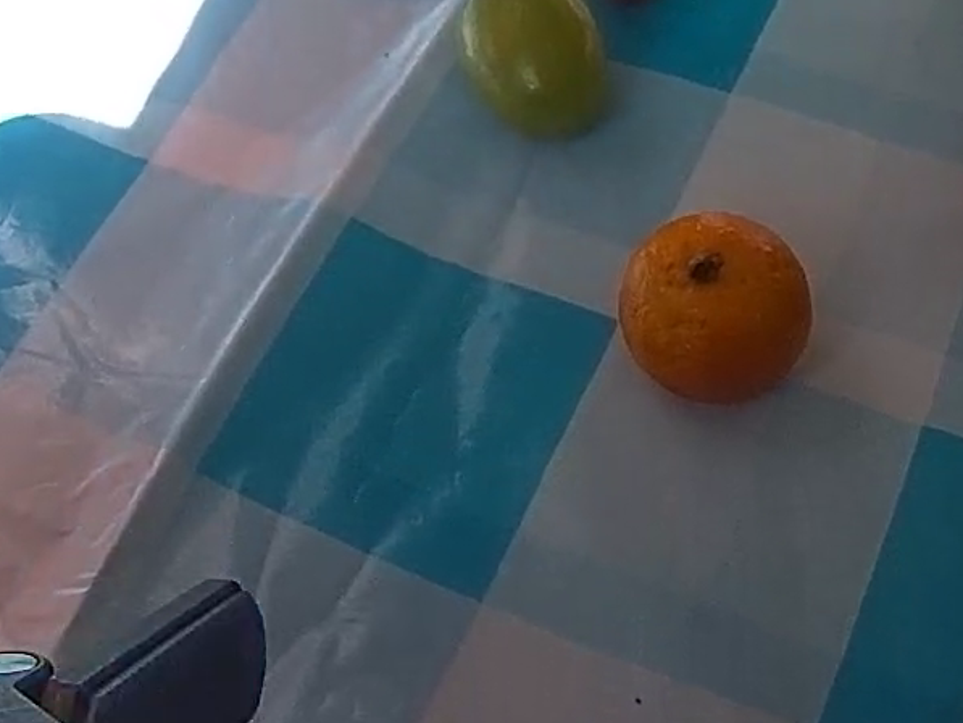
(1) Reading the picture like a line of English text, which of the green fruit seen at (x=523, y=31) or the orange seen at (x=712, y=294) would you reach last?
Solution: the orange
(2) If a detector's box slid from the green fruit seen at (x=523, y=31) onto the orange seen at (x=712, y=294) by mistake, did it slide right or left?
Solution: right
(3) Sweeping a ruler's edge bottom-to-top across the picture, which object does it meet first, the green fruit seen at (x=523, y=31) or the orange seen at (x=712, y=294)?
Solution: the orange
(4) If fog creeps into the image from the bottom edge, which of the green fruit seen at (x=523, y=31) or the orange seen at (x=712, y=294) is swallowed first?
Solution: the orange
